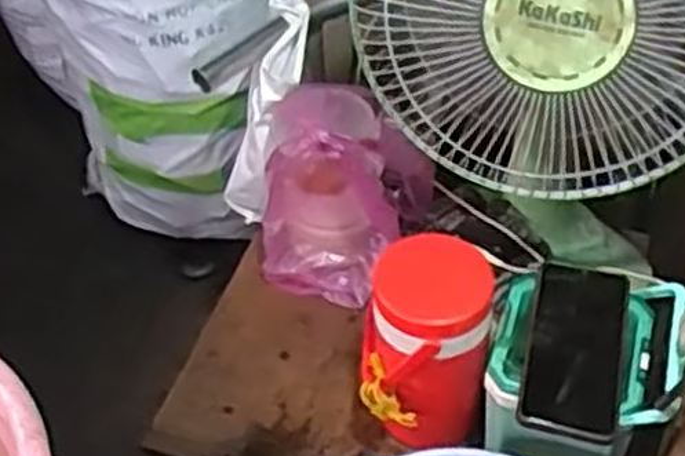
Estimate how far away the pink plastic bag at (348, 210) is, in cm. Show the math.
Edge pixels: (347, 85), (347, 308)
Real size ~ 23.9 cm
Size in the image = 308 - 85 = 223 px
Focal length ~ 930 px
Depth = focal length * real size / size in the image = 930 * 23.9 / 223 = 99.7 cm
